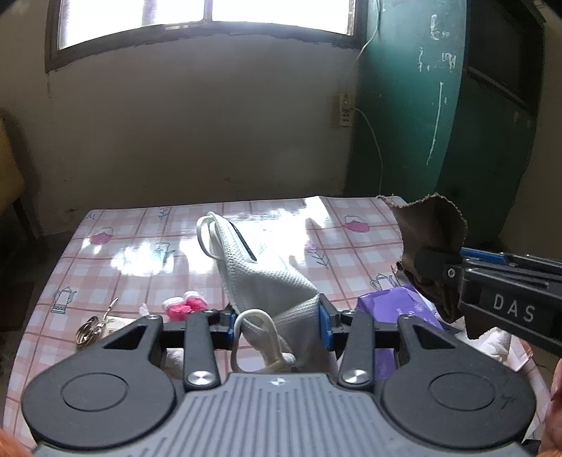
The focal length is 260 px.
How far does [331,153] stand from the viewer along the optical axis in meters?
1.164

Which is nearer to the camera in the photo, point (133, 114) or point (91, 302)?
point (91, 302)

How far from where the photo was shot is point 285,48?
0.829 metres

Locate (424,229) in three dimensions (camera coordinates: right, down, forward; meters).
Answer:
(0.080, -0.006, 0.131)

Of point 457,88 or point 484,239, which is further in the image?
point 484,239

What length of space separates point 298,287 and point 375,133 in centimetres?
103.8

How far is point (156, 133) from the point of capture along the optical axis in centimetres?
87.3

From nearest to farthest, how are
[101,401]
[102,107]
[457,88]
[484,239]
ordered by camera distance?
[101,401] < [457,88] < [102,107] < [484,239]

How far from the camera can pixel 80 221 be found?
3.085ft

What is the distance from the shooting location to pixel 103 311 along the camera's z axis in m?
0.318

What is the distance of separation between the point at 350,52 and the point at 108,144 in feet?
3.540

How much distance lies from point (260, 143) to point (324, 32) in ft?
1.868

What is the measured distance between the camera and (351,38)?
86.0cm

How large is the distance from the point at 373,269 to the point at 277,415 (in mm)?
424

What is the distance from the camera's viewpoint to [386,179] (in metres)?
0.963

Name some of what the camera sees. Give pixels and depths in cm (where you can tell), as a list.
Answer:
- table (134, 243): 44.8 cm
- purple packet (397, 309)
- white face mask (260, 278): 11.7 cm

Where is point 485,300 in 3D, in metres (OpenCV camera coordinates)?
(0.075, 0.022, 0.072)

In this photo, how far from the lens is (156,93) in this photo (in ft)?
2.570
